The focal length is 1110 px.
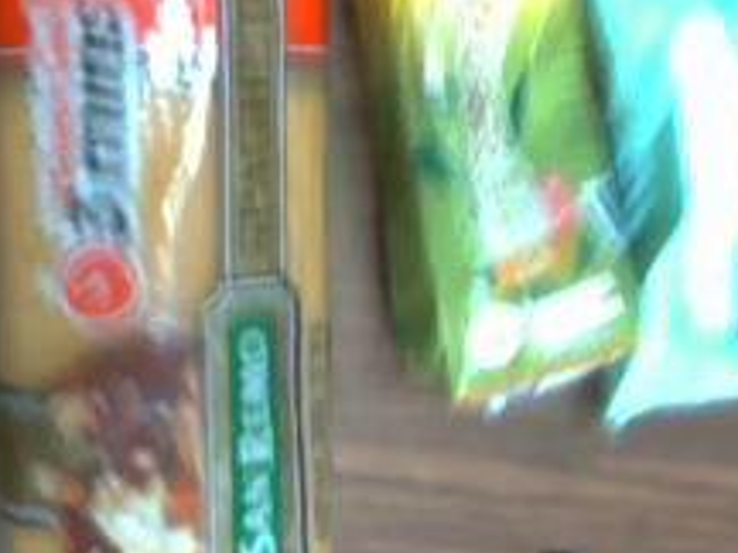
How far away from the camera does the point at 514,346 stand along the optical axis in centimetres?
26.8

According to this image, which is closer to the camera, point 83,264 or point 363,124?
point 83,264

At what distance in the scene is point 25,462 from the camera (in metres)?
0.25

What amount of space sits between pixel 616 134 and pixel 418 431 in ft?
0.31

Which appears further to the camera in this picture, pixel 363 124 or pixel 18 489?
pixel 363 124

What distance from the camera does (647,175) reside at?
29.2 centimetres

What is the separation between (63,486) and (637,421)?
16.6 cm

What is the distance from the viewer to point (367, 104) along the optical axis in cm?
29.2

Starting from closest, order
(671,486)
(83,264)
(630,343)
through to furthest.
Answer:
(83,264) → (630,343) → (671,486)

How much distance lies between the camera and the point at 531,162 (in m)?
0.27

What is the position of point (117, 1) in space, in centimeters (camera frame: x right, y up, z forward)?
(-5.5, 6.0, 23.4)

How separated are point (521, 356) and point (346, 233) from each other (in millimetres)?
58

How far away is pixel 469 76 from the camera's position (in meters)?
0.26

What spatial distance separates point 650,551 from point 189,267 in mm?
170

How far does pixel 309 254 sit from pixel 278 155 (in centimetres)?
2.6

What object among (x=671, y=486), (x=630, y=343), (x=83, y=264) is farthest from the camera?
(x=671, y=486)

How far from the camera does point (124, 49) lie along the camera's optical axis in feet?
0.78

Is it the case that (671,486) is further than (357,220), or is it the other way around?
(671,486)

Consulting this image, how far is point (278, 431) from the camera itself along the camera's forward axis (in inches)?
10.49

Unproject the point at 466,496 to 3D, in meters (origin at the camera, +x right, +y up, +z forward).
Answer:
(0.026, -0.061, 0.317)

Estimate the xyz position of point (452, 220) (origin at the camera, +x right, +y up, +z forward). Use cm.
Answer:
(1.8, 1.3, 25.7)

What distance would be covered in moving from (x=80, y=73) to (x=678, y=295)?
0.525 ft

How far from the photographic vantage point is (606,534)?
1.089 ft
